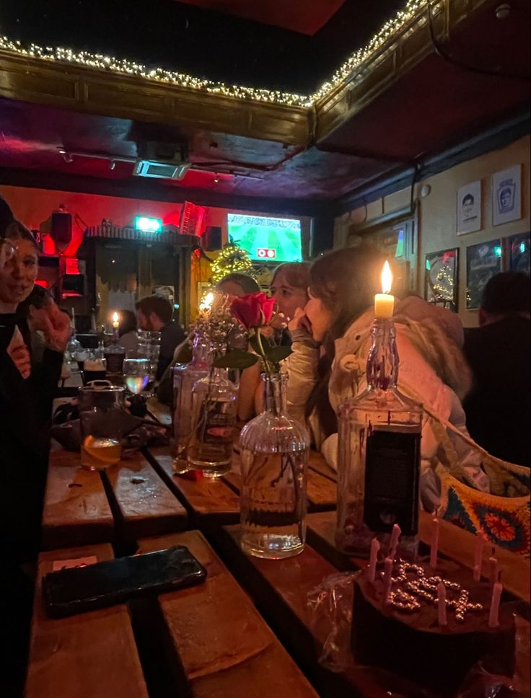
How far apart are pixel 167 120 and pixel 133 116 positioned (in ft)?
1.01

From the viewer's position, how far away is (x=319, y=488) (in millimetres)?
927

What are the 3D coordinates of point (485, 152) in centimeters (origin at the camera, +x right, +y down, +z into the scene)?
(95, -85, 218)

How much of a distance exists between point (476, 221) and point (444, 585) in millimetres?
2099

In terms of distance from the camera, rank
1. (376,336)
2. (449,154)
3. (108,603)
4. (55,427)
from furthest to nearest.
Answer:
(449,154)
(55,427)
(376,336)
(108,603)

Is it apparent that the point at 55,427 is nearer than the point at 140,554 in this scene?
No

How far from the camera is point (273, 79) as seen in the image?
193cm

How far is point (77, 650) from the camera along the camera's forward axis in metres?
0.46

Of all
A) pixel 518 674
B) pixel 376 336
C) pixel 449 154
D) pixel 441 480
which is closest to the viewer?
pixel 518 674

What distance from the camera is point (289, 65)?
1.90 m

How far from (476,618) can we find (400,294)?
1.06 meters

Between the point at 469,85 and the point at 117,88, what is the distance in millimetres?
1624

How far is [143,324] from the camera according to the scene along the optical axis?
98cm

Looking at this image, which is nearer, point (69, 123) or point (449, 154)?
point (69, 123)

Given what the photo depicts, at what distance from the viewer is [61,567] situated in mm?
615

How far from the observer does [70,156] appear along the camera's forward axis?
40.4 inches

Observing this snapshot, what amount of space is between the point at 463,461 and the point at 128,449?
694mm

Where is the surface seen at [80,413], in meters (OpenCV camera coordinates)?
(-0.37, 0.13, 1.02)

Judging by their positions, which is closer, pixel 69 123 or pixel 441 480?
pixel 441 480

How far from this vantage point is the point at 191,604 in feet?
1.77

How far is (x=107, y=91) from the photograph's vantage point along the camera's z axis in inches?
89.1

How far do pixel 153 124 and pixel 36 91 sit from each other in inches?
12.1

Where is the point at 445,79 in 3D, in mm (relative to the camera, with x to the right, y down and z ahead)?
(840, -1258, 2350)
